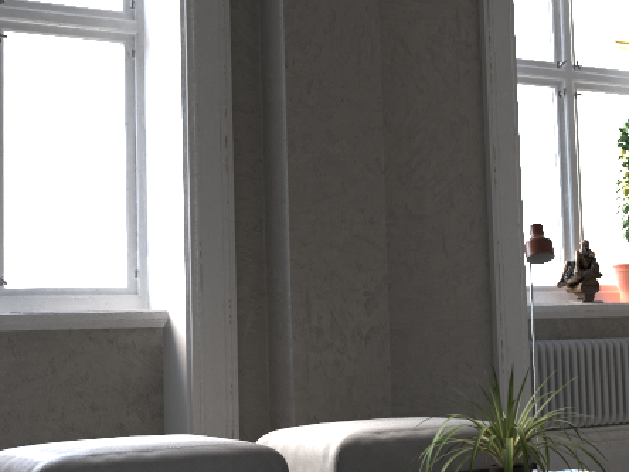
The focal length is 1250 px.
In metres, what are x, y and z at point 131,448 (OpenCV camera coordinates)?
(-0.54, 0.63, 3.72)

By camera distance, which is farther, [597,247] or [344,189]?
[597,247]

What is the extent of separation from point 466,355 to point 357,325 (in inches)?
29.4

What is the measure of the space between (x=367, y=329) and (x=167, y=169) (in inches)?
41.1

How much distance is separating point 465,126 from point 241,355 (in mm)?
1547

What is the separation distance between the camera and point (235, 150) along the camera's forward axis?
5115 mm

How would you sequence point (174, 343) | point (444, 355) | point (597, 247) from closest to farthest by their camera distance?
point (174, 343), point (444, 355), point (597, 247)

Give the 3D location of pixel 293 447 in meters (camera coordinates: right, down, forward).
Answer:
(-0.07, 0.71, 4.21)

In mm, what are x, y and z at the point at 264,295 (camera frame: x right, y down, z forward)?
(-205, 242, 5127)

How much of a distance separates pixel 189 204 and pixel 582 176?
7110mm

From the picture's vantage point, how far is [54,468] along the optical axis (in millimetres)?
3518

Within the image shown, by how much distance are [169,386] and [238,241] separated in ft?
2.11

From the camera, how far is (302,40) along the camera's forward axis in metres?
5.09

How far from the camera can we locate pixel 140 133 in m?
5.31

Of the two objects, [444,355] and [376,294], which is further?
[444,355]

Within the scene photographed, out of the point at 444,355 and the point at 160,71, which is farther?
the point at 444,355

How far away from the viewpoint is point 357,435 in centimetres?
408

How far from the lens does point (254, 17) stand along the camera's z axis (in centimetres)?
521

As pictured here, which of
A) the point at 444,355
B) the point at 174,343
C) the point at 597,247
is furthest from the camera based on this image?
the point at 597,247

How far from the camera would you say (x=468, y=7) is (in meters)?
5.80

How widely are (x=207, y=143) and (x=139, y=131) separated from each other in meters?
0.43

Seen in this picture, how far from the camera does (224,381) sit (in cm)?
497

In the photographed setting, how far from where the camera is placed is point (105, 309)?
5.16 metres
